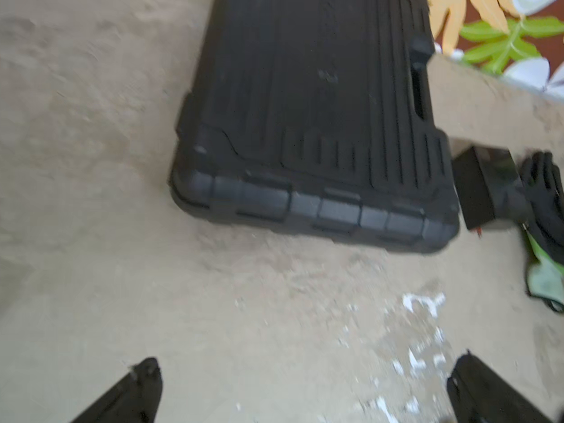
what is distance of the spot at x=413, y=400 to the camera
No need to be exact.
12 in
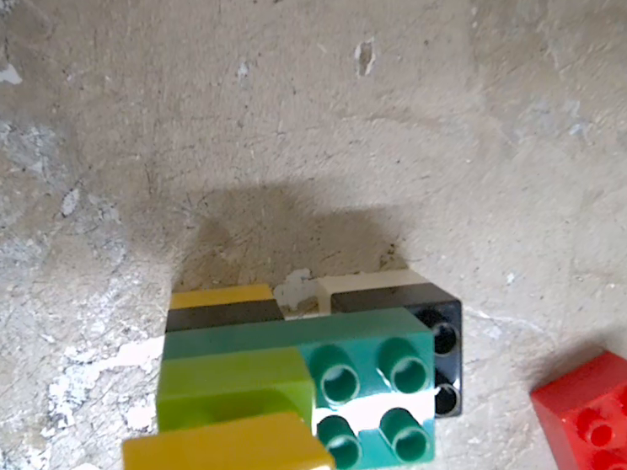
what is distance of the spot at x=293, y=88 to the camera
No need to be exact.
7 in
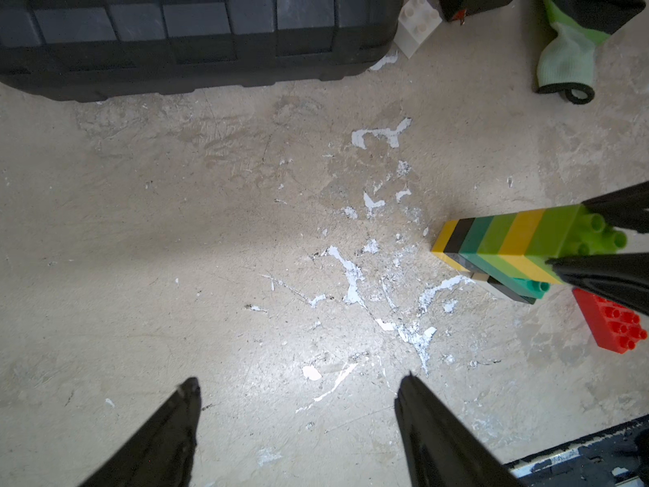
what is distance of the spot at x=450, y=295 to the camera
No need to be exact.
11 in
